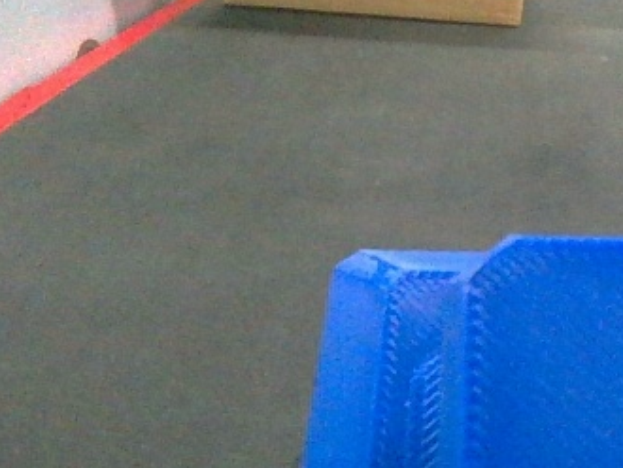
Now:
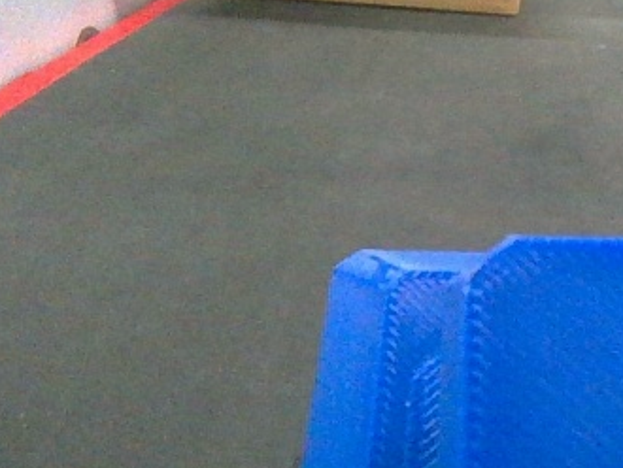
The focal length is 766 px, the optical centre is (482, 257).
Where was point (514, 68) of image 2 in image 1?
[516, 81]
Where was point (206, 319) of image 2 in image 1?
[205, 346]
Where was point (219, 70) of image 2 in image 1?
[220, 84]
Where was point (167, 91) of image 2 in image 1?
[166, 106]
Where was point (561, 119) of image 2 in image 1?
[563, 134]
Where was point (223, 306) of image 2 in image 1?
[222, 332]
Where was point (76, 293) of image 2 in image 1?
[73, 318]
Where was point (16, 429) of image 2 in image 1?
[11, 462]
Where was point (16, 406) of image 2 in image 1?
[11, 438]
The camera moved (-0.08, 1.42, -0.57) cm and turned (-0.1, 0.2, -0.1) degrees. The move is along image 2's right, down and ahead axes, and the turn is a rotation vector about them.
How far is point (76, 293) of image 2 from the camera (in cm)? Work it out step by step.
In image 1: (73, 318)
Lens distortion: small
Without the rotation = (73, 318) rotated by (0.1, -0.2, 0.1) degrees = (70, 316)
Parallax in y = 316 − 293 = 23 px
Pixels from centre = 316 − 257 = 59 px
Depth = (focal length × move down − pixels from centre × move ahead) / parallax = (766 × 1.42 − 59 × (-0.57)) / 23 = (1087.72 − (-33.63)) / 23 = 1121.35 / 23 = 48.8 cm
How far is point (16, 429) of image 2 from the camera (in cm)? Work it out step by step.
In image 1: (11, 462)
Lens distortion: small
Without the rotation = (11, 462) rotated by (0.1, -0.2, 0.1) degrees = (7, 460)
Parallax in y = 460 − 429 = 31 px
Pixels from centre = 460 − 257 = 203 px
Depth = (focal length × move down − pixels from centre × move ahead) / parallax = (766 × 1.42 − 203 × (-0.57)) / 31 = (1087.72 − (-115.71)) / 31 = 1203.43 / 31 = 38.8 cm
